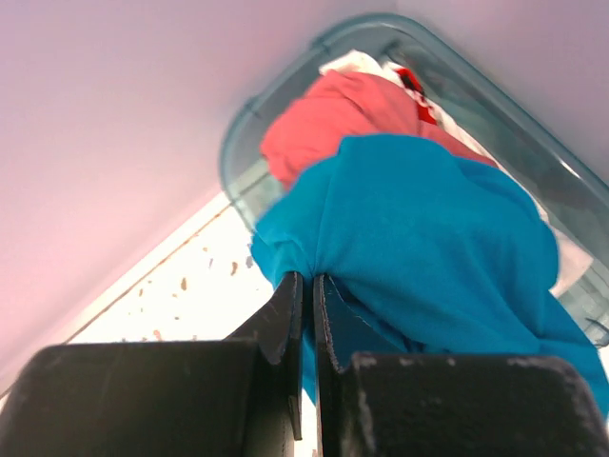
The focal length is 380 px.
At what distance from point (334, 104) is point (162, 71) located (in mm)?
162

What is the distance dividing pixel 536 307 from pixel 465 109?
25.7 centimetres

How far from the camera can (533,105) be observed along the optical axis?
0.998 feet

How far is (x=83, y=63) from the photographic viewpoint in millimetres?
259

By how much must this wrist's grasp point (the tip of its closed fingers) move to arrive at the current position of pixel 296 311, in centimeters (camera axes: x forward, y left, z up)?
(-4.9, 0.3, -0.3)

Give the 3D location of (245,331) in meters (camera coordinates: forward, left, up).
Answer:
(0.086, 0.015, -0.022)

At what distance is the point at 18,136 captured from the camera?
0.897 feet

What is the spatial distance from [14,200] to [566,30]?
429 mm

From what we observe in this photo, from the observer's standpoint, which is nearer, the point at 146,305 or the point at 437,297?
the point at 437,297

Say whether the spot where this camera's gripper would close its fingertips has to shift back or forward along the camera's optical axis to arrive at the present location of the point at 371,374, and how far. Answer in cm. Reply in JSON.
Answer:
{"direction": "back", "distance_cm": 11.6}

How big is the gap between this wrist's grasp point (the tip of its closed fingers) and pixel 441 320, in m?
0.052

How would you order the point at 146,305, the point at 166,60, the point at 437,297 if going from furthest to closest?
the point at 146,305, the point at 166,60, the point at 437,297

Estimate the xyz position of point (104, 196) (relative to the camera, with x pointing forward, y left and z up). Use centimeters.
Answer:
(37.4, 20.9, 3.8)

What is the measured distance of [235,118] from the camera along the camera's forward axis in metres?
0.393

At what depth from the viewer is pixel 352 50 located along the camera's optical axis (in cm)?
39.2

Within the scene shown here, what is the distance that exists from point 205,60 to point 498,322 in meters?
0.299

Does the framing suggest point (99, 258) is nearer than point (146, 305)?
Yes

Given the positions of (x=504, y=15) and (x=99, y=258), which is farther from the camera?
(x=99, y=258)

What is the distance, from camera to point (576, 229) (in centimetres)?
33.1

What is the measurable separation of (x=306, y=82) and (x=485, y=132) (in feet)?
0.614

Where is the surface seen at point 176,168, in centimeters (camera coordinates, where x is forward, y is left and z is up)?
(40.4, 14.7, 7.1)

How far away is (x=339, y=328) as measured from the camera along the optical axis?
0.291 ft

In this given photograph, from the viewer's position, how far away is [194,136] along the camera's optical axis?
382mm

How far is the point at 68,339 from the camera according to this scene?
521 millimetres

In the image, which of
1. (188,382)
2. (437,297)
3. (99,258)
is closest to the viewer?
(188,382)

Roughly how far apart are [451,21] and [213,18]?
205 millimetres

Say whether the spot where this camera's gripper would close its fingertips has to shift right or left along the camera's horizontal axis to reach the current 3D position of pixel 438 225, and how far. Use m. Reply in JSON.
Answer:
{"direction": "right", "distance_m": 0.053}
